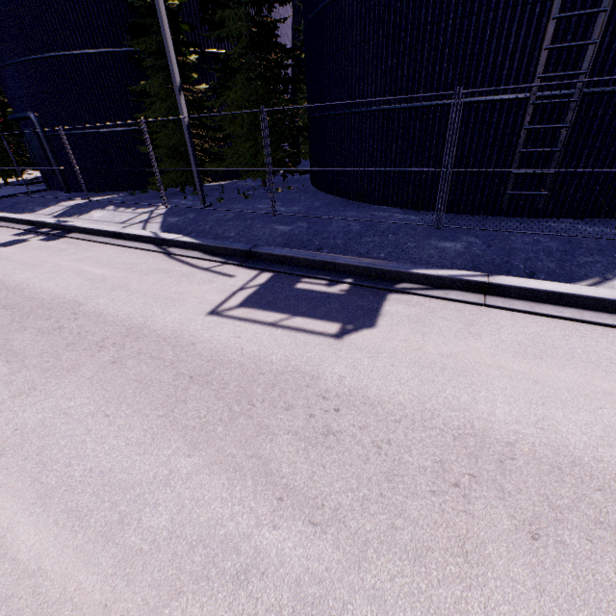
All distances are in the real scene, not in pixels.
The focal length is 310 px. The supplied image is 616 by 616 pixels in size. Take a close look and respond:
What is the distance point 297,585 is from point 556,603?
5.55ft

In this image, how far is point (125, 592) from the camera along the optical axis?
2.16 m

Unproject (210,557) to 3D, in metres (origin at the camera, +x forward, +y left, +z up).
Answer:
(2.31, 0.73, -1.88)

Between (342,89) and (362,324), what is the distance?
9.76 metres

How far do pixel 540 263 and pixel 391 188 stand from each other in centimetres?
551

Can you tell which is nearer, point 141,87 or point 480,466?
point 480,466

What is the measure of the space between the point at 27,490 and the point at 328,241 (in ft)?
23.8

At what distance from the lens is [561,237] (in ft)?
24.1

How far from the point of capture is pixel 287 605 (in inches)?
81.0

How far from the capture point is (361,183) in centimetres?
1135

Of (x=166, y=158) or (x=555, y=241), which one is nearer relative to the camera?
(x=555, y=241)

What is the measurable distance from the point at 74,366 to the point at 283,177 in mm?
14952

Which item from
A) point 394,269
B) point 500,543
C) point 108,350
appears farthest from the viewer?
point 394,269

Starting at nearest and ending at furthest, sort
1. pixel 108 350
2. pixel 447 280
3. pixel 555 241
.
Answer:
pixel 108 350
pixel 447 280
pixel 555 241

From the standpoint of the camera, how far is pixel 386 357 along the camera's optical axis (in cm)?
415

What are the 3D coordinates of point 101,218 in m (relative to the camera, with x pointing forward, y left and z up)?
(12.92, 8.66, 3.74)

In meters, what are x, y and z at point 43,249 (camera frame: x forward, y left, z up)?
(9.12, 7.82, 1.72)

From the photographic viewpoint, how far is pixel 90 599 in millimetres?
2143

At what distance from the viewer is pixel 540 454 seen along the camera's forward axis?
2.87 meters

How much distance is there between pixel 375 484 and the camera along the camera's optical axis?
2.71 meters

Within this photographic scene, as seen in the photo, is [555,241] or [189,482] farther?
[555,241]

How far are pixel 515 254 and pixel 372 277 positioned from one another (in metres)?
3.36

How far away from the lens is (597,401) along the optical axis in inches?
132
